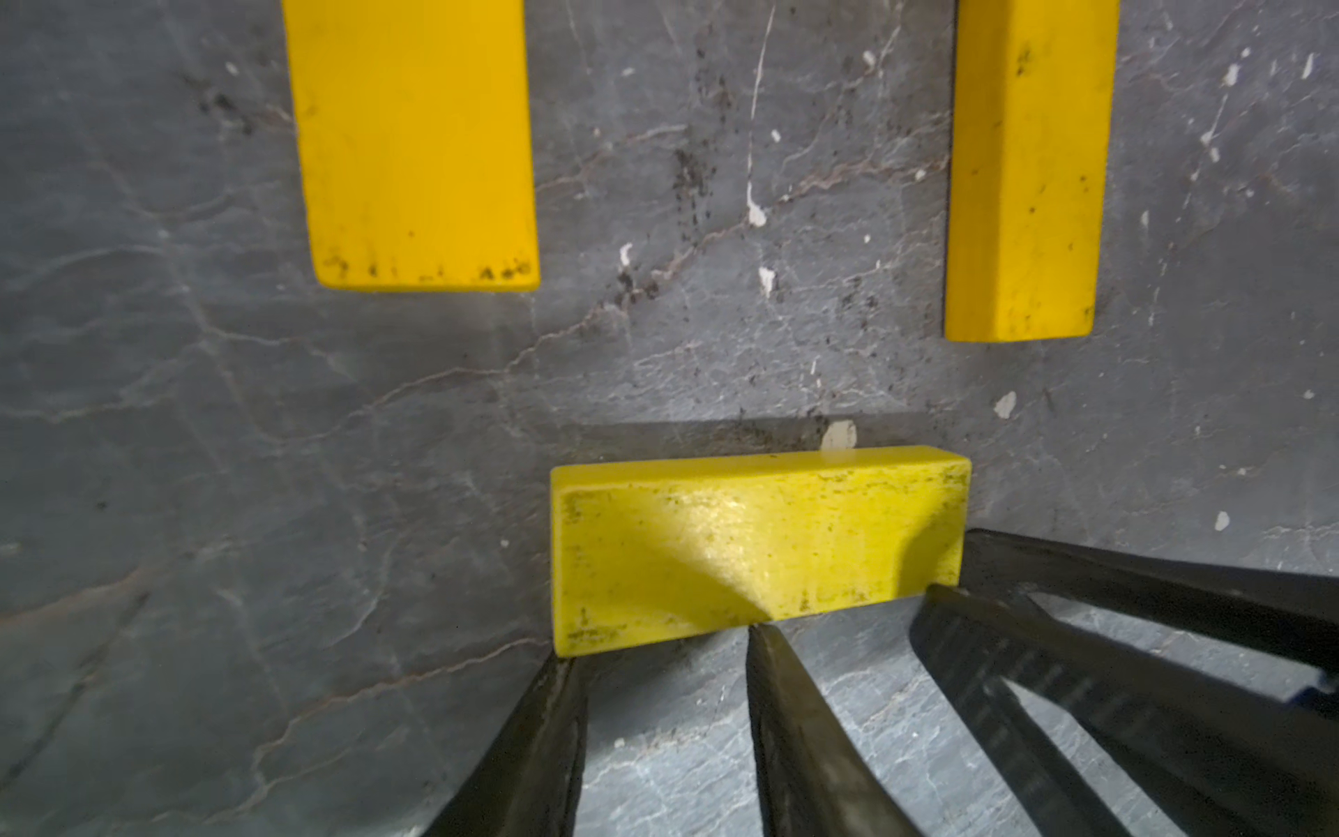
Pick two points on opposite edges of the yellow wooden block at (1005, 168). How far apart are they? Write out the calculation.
True span ≈ 3.1 cm
Endpoints: (952, 166), (1104, 173)
Apparent span = √((1104 - 952)² + (173 - 166)²) = 152 px
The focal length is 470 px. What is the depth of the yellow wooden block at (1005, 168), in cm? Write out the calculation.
Depth = focal length × true span / apparent span = 470 × 3.1 / 152 = 9.6 cm
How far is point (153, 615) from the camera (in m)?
0.07
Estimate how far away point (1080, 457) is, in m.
0.13
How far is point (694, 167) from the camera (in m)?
0.09
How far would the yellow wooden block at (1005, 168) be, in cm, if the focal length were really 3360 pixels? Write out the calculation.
Depth = focal length × true span / apparent span = 3360 × 3.1 / 152 = 68.5 cm
